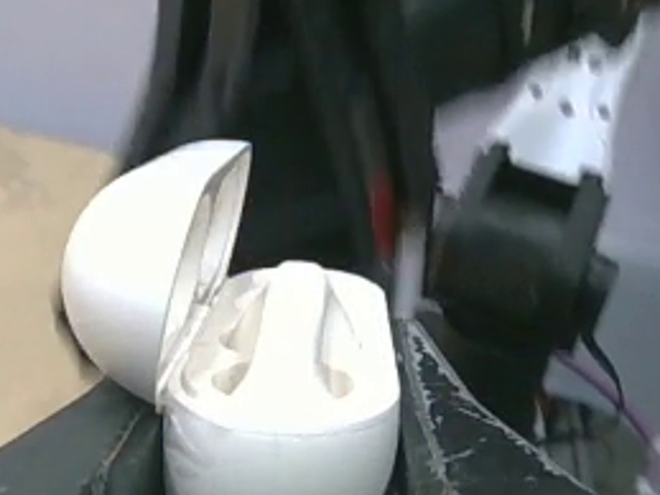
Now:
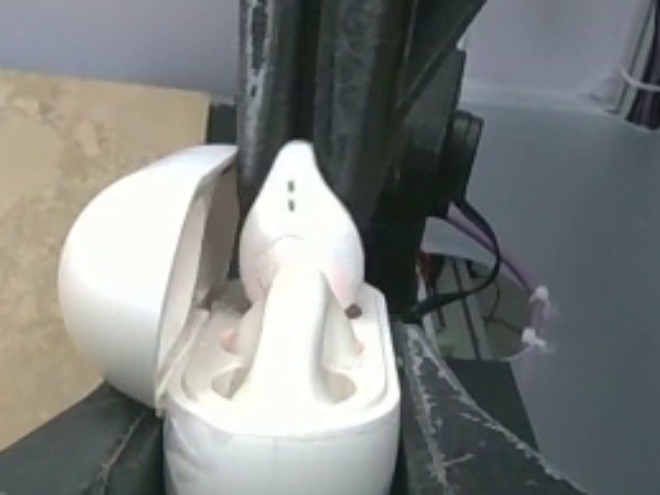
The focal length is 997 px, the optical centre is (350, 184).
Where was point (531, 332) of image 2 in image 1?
[645, 485]
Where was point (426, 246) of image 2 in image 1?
[548, 384]
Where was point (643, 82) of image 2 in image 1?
out of view
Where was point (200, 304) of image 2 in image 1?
moved
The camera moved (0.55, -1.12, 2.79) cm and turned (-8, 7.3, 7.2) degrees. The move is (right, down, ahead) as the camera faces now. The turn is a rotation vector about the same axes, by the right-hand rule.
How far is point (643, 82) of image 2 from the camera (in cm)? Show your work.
Match in image 1: out of view, so can't triangulate
Estimated depth ≈ 76.8 cm
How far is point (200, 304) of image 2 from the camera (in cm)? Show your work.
Match in image 1: it moved, so can't triangulate
Estimated depth ≈ 11.4 cm
